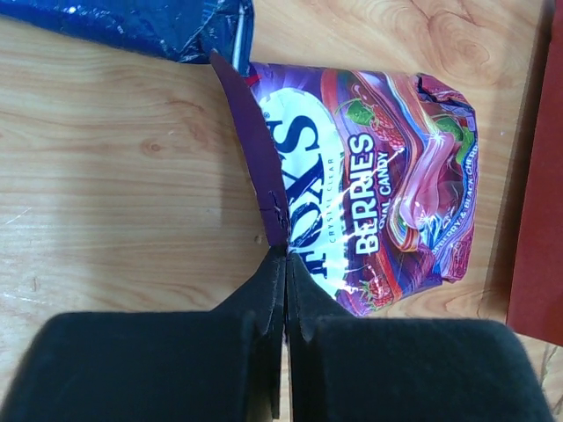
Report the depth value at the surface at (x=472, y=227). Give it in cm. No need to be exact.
The camera is 19 cm from the surface at (x=472, y=227).
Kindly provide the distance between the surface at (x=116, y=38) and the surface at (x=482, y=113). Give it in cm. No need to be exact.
About 23 cm.
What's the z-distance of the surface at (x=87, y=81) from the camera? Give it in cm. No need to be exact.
About 12 cm.
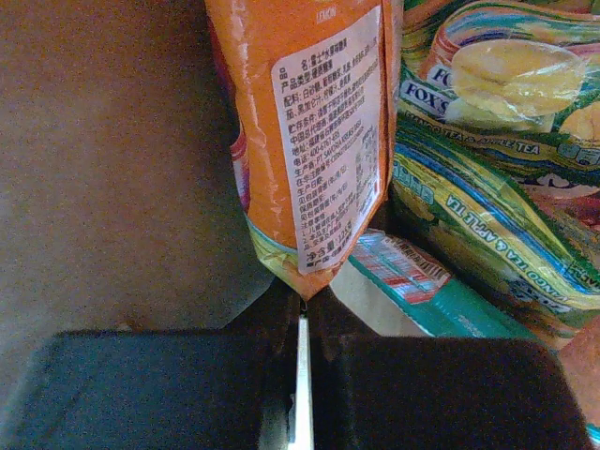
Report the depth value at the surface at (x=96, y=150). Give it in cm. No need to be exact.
The camera is 7 cm from the surface at (x=96, y=150).
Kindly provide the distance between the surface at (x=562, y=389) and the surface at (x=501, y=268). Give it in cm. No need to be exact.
About 16 cm.
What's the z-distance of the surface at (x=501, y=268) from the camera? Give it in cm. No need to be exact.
About 18 cm.
